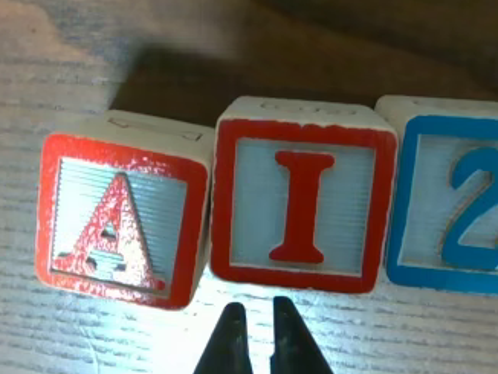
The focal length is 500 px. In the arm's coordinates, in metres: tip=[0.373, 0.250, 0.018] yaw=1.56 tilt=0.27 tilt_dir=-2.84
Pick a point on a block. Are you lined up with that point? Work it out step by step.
Block: pixel (492, 170)
Going straight down, the gripper lands at: (254, 289)
Error right in the image ≈ 0.041 m
Error up in the image ≈ 0.035 m
Image right, in the arm's axes = (cos(yaw), sin(yaw)) = (cos(1.56), sin(1.56)) = (0.011, 1.000)
Image up, in the arm's axes = (-sin(yaw), cos(yaw)) = (-1.000, 0.011)
Move = error right · image right + error up · image up = 0.041 · (0.011, 1.000) + 0.035 · (-1.000, 0.011) = (-0.035, 0.041) m
Goal = tip + move = (0.373, 0.250) + (-0.035, 0.041) = (0.338, 0.291) m
Length of the move = √((-0.035)² + 0.041²) = 0.054 m
Lined up (within 0.02 m)? 0.054 ≥ 0.02, so no
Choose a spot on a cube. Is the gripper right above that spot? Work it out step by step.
Cube: pixel (126, 165)
Going straight down, the gripper lands at: (254, 289)
Error right in the image ≈ -0.019 m
Error up in the image ≈ 0.036 m
Image right, in the arm's axes = (cos(yaw), sin(yaw)) = (cos(1.56), sin(1.56)) = (0.011, 1.000)
Image up, in the arm's axes = (-sin(yaw), cos(yaw)) = (-1.000, 0.011)
Move = error right · image right + error up · image up = -0.019 · (0.011, 1.000) + 0.036 · (-1.000, 0.011) = (-0.036, -0.019) m
Goal = tip + move = (0.373, 0.250) + (-0.036, -0.019) = (0.337, 0.231) m
Length of the move = √((-0.036)² + (-0.019)²) = 0.041 m
Lined up (within 0.02 m)? 0.041 ≥ 0.02, so no
